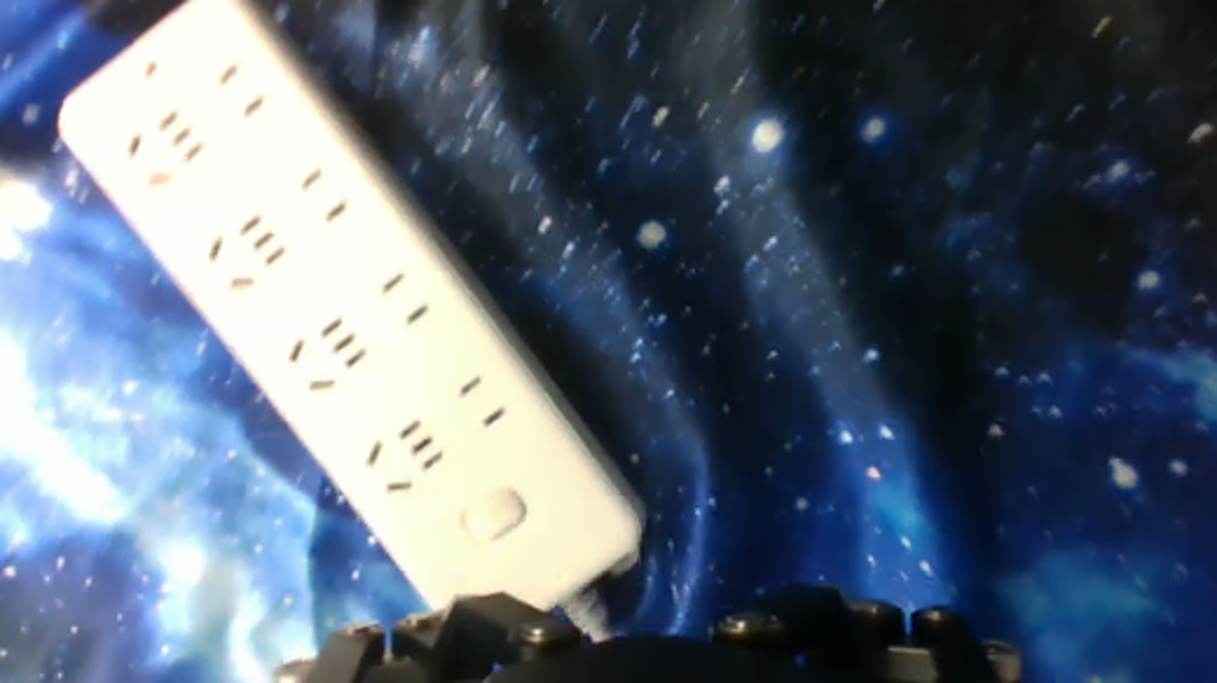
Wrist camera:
On which side should I place a label so it stays clear of the strip, right or left? Answer: Right
With x increasing rightward, is the step dx from the strip to the image centre positive? Answer: Yes
